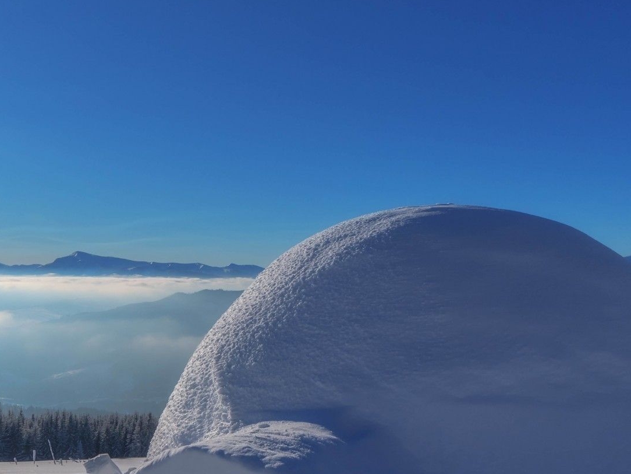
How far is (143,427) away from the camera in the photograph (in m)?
33.4

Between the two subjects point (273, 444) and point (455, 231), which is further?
point (455, 231)

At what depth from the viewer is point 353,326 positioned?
653 centimetres

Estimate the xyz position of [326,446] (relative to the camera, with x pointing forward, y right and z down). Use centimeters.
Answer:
(526, 6, 161)

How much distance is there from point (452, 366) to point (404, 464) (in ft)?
3.14

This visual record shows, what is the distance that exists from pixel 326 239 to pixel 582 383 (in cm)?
297

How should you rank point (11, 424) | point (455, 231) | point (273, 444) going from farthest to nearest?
point (11, 424) → point (455, 231) → point (273, 444)

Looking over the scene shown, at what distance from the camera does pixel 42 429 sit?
32858 millimetres

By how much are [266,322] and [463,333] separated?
73.9 inches

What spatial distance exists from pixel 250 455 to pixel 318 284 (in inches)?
96.6

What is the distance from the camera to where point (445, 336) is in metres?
6.28

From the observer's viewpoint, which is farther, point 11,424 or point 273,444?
point 11,424

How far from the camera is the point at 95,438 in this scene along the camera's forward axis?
31.5 metres

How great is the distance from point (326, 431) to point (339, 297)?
1.58m

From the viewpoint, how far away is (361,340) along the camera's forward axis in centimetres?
641

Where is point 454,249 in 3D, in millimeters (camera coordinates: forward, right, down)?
(7047, 1265, 168)

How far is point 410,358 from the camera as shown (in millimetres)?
6173

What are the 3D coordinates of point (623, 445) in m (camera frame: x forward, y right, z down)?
(5.92, 2.42, 1.71)

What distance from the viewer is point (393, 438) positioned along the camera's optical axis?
5752 mm

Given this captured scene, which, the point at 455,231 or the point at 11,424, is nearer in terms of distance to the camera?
the point at 455,231

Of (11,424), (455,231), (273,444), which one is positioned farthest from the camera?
(11,424)

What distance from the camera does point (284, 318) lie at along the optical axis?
6.88 meters

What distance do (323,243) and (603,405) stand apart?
10.3 ft
